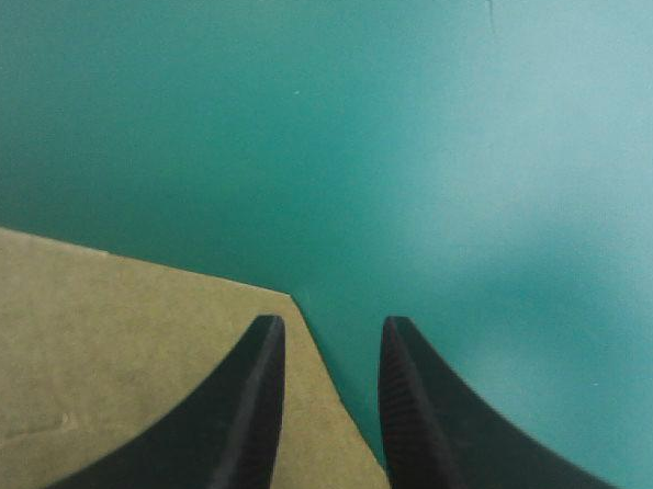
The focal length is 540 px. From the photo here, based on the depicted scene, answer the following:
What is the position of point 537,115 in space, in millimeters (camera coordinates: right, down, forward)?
(84, -52, 216)

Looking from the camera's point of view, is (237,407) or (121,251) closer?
(237,407)

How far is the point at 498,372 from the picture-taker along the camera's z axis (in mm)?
225

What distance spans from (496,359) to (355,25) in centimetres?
16.0

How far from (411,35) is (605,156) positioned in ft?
0.313

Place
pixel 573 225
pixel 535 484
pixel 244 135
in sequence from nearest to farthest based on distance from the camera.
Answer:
1. pixel 535 484
2. pixel 573 225
3. pixel 244 135

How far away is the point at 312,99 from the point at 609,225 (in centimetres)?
14.0

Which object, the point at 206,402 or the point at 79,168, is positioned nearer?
the point at 206,402

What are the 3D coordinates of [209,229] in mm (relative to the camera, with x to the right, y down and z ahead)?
(-61, -8, 283)

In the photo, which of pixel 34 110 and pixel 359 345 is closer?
pixel 359 345

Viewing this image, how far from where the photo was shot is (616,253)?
205mm

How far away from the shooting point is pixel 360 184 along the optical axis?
24.9 centimetres

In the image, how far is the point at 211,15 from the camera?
0.917ft

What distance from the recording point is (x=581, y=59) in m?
0.208

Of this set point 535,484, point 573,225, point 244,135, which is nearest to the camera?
point 535,484

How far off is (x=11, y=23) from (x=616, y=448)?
1.294 ft

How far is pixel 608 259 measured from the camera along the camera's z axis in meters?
0.207

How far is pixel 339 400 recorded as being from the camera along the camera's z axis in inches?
10.01

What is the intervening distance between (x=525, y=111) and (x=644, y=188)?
0.171ft

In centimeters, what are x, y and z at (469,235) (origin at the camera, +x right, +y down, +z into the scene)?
(6.0, -0.4, 22.9)

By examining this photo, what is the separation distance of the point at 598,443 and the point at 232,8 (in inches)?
10.08

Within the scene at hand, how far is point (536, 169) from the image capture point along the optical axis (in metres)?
0.216

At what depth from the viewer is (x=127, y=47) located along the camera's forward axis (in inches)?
11.91
